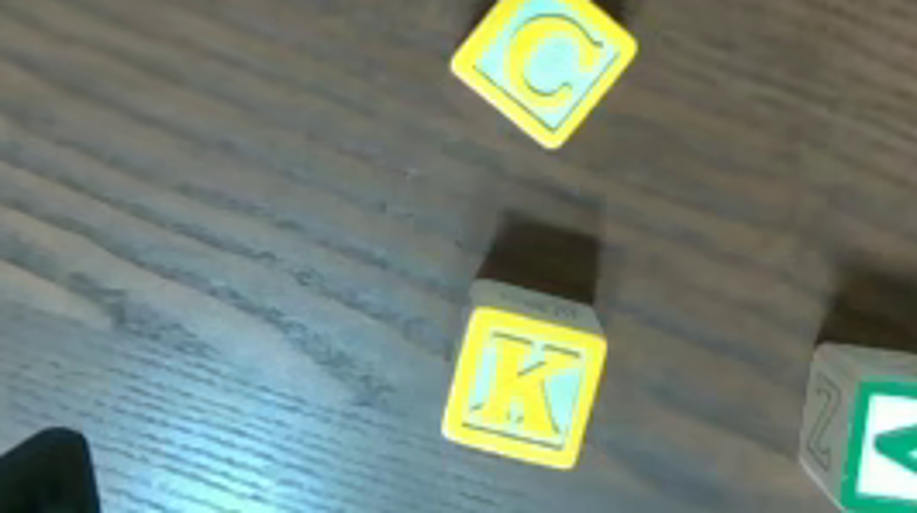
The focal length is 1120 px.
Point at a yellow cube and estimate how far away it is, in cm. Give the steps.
Location: (546, 53)
Opposite edges: (489, 10), (598, 100)
Span in pixels = sqrt((598 - 489)^2 + (100 - 10)^2) = 141 px
Real span: about 3.0 cm
Depth = focal length * real span / span in pixels = 1120 * 3.0 / 141 = 23.8 cm
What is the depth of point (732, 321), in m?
0.273
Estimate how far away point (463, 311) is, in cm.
27.0
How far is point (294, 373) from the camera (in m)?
0.270
